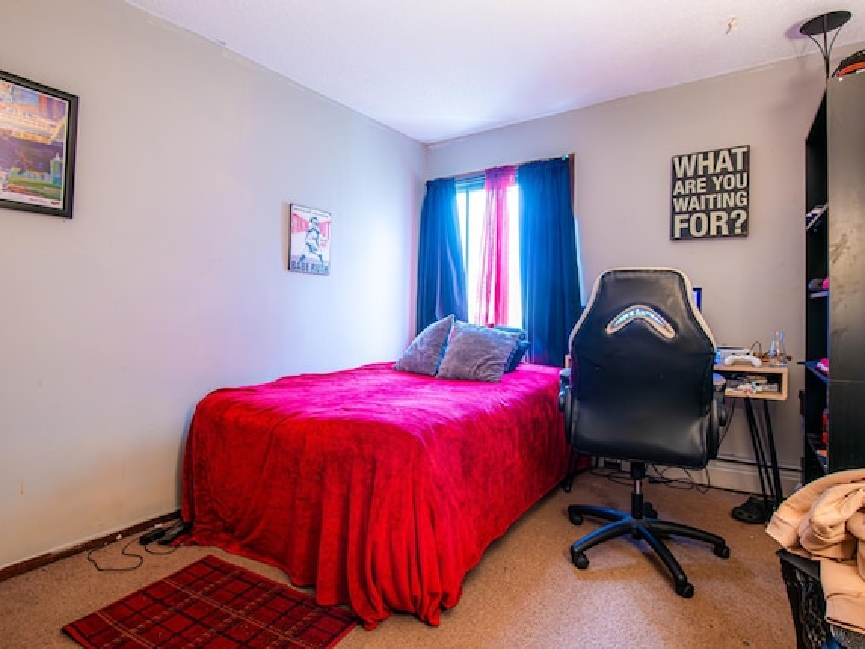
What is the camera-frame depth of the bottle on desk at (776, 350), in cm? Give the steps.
Opposite edges: (774, 330), (778, 365)
True size across the line of sight ≈ 20.1 cm
Size in pixels = sqrt((778 - 774)^2 + (365 - 330)^2) = 35 px
Focal length ≈ 480 px
Distance = focal length * true size / size in pixels = 480 * 20.1 / 35 = 275.7 cm
